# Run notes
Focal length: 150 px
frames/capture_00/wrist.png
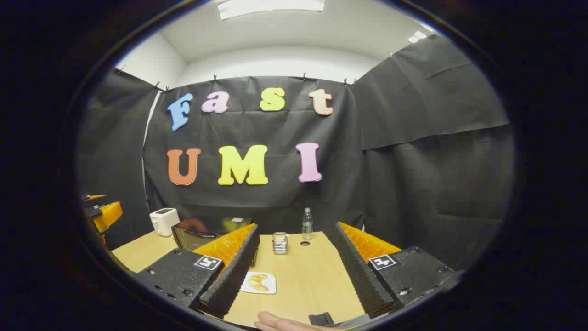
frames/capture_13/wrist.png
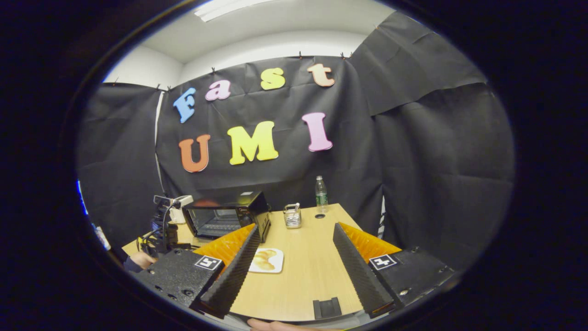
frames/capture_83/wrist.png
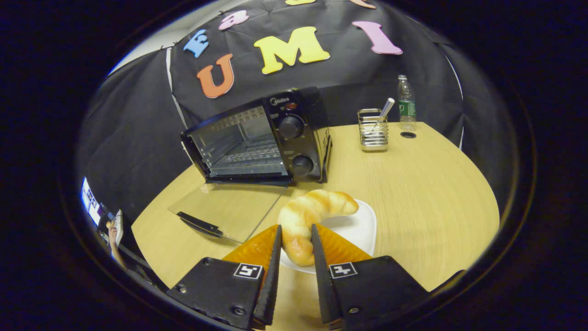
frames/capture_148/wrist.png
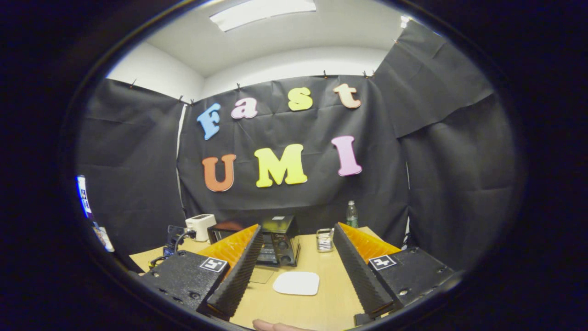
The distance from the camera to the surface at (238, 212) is 100.6 centimeters.
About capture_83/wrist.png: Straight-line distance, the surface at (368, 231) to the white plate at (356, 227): 2.0 centimeters.
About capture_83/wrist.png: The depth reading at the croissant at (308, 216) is 14.4 centimeters.
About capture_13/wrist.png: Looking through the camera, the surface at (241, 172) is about 101.5 centimeters away.
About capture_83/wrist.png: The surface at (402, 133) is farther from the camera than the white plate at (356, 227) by 20.8 centimeters.
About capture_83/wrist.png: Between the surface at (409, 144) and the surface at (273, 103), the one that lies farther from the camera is the surface at (409, 144).
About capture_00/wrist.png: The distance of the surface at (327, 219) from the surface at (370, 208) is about 32.8 centimeters.
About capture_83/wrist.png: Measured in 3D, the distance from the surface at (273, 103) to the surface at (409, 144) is 38.8 centimeters.
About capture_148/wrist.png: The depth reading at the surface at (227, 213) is 101.3 centimeters.
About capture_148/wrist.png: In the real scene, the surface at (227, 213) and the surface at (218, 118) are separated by 95.0 centimeters, point to point.
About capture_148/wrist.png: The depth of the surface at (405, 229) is 78.5 centimeters.
